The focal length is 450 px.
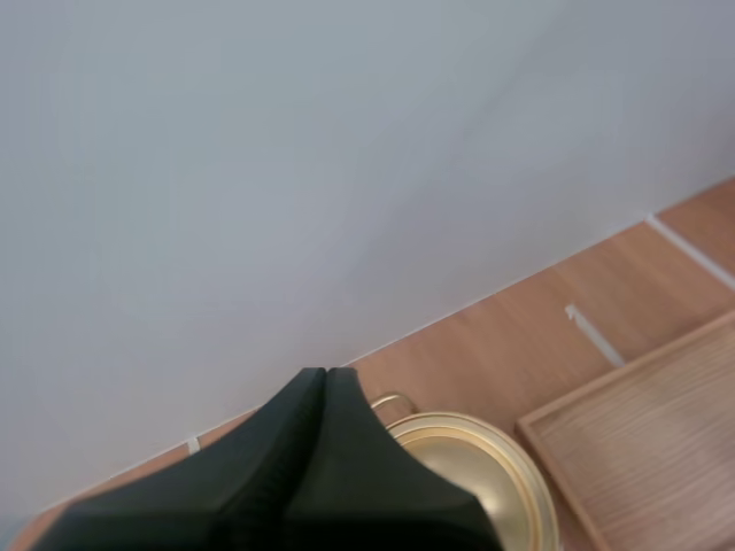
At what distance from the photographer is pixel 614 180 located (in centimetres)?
48.2

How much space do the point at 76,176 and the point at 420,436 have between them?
1.046 feet

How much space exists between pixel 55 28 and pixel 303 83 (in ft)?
0.402

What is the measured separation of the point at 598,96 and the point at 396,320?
0.292 metres

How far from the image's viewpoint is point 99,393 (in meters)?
0.388

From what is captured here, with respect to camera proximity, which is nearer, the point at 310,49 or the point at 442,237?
the point at 310,49

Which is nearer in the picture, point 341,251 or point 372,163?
point 372,163

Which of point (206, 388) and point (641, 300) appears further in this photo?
point (641, 300)

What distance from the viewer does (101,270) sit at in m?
0.302

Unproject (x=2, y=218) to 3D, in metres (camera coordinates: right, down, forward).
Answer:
(-0.212, -0.032, 0.251)

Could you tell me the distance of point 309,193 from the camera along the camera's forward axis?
1.083 ft

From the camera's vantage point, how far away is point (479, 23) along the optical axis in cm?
28.9

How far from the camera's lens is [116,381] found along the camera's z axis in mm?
387

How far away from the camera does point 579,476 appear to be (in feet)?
1.302

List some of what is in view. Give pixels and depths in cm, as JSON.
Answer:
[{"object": "pot", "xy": [488, 459], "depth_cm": 36.6}, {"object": "wooden tray", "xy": [655, 435], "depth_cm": 40.4}]

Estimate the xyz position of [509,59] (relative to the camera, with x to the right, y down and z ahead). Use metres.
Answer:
(0.096, -0.155, 0.318)

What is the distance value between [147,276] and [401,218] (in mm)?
205

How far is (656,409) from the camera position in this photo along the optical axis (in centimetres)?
41.7
